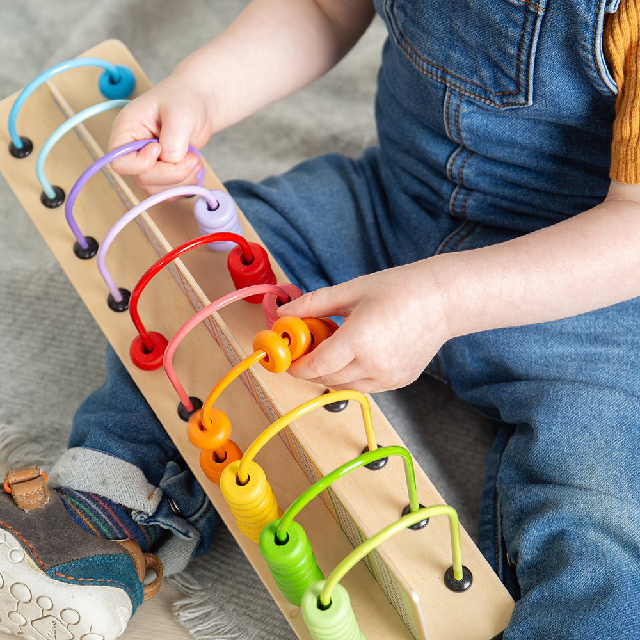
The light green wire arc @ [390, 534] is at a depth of 63.2 cm.
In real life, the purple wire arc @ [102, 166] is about 9.0 cm long.
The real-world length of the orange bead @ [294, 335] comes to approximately 2.4 cm.
